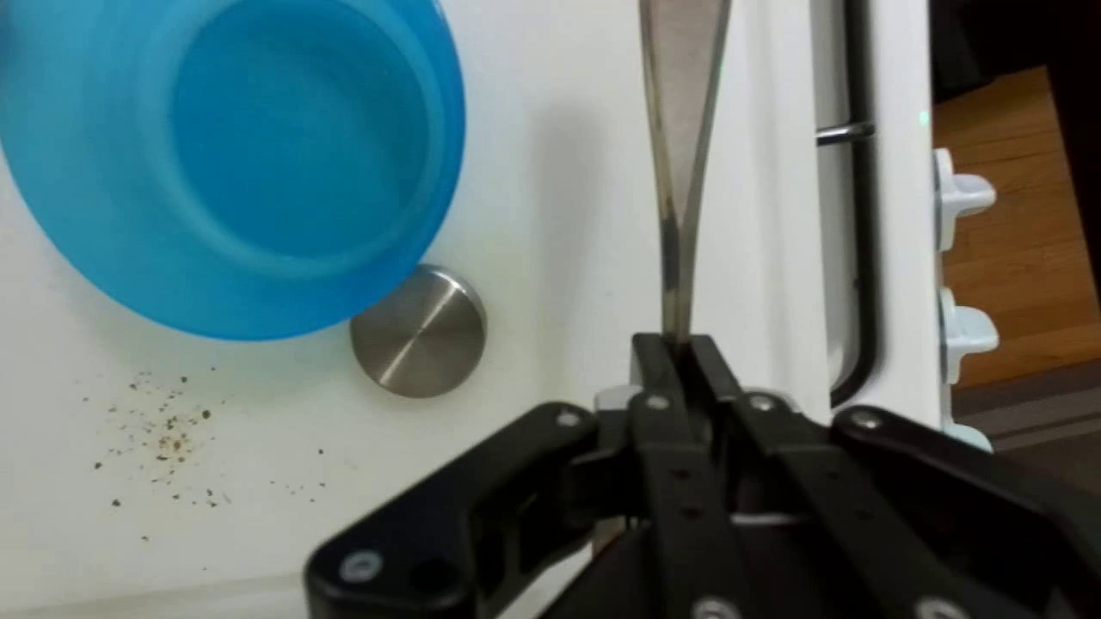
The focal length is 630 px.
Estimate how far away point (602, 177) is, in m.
0.21
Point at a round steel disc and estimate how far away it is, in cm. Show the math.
Position in the image: (419, 334)
Edge pixels: (372, 379), (477, 294)
Size in the image = √((477 − 372)² + (379 − 294)²) = 135 px
Physical size ≈ 4.5 cm
Distance from the camera = focal length × physical size / size in the image = 630 × 4.5 / 135 = 21.0 cm
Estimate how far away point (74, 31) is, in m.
0.19
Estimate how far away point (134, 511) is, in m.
0.23
